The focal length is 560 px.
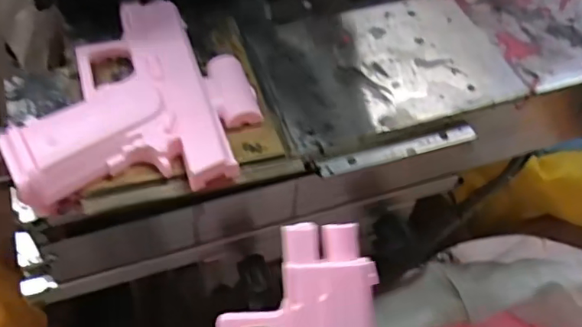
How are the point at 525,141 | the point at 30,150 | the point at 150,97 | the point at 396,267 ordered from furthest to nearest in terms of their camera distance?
the point at 396,267 → the point at 525,141 → the point at 150,97 → the point at 30,150

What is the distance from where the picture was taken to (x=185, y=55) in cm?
31.3

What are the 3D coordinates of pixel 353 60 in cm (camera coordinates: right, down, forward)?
(3.9, -6.5, 36.4)

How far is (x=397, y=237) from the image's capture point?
0.38 meters

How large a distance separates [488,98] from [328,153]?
0.11 meters

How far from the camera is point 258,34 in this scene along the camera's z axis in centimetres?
37.3

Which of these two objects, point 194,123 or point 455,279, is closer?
point 194,123

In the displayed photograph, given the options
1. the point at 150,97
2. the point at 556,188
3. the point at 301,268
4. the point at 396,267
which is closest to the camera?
the point at 301,268

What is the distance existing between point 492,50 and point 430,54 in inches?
1.62

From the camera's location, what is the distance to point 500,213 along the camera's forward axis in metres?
0.72

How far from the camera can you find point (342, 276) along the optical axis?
22.4cm

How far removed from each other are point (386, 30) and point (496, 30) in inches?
2.94

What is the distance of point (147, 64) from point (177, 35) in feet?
0.09

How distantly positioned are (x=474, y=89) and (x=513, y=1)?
0.10 meters

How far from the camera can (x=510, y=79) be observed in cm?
36.2

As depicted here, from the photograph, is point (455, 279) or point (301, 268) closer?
point (301, 268)

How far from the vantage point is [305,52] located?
0.37m

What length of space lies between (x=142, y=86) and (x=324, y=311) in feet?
0.50

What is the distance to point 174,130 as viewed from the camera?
10.94 inches

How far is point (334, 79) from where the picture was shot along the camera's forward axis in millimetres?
351

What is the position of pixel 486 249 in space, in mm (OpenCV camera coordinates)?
(194, 86, 573)

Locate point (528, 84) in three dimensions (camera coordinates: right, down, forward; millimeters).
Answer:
(146, -48, 360)

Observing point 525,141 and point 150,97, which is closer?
point 150,97
